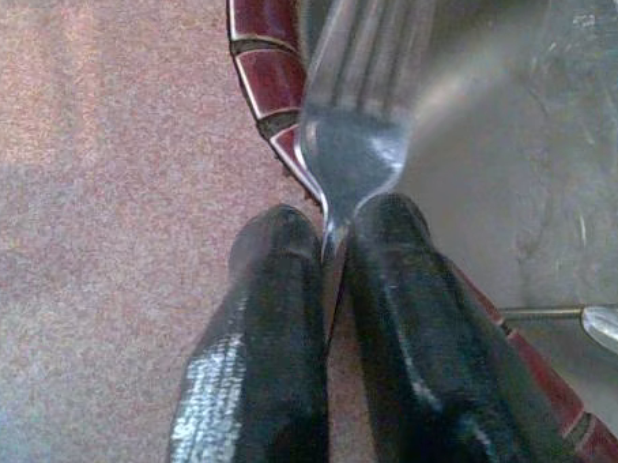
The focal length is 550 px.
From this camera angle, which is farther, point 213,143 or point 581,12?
point 581,12

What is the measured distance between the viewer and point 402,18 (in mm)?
128

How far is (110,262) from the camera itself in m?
0.10

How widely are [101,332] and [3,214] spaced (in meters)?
0.03

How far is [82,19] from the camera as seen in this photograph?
121 millimetres

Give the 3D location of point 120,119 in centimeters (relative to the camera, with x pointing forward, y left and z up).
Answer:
(11.2, 4.0, 2.4)

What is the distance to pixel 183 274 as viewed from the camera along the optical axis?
0.333 ft

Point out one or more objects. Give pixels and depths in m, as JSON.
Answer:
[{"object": "fork", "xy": [361, 108], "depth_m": 0.116}]

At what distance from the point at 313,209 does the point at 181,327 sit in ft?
0.11

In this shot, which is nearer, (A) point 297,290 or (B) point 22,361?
(A) point 297,290

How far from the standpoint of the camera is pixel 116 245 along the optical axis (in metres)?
0.10

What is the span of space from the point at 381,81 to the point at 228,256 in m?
0.05

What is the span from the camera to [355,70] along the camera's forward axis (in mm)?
119

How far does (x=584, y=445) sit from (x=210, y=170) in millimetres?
78

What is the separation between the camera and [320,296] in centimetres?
7.8

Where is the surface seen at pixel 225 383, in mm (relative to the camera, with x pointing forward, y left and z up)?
(60, 9, -16)

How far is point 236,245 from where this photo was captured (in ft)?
0.33

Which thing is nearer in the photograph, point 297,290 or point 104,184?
point 297,290
